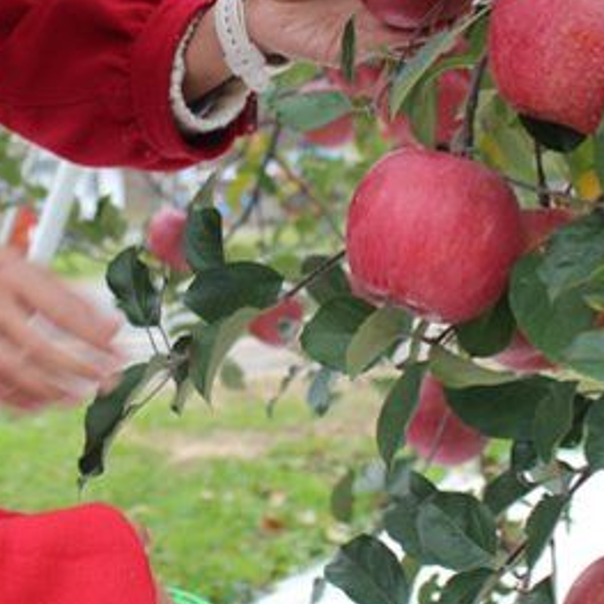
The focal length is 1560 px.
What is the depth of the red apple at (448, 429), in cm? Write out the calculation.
Edge pixels: (422, 383), (479, 457)
Real span ~ 7.6 cm
Span in pixels = sqrt((479 - 422)**2 + (457 - 383)**2) = 93 px
Distance from the camera = focal length * real span / span in pixels = 1560 * 7.6 / 93 = 127.5 cm
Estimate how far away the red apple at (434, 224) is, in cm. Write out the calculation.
Edge pixels: (344, 232), (524, 232)
Real span ~ 9.8 cm
Span in pixels = 524 - 344 = 180 px
Distance from the camera = focal length * real span / span in pixels = 1560 * 9.8 / 180 = 84.9 cm
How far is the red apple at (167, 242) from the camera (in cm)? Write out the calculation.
Edge pixels: (169, 206), (173, 270)
Real span ~ 8.4 cm
Span in pixels = sqrt((173 - 169)**2 + (270 - 206)**2) = 64 px
Distance from the camera = focal length * real span / span in pixels = 1560 * 8.4 / 64 = 204.8 cm
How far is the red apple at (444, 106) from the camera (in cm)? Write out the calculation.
Edge pixels: (379, 102), (467, 102)
Real span ~ 7.1 cm
Span in pixels = 467 - 379 = 88 px
Distance from the camera = focal length * real span / span in pixels = 1560 * 7.1 / 88 = 125.9 cm
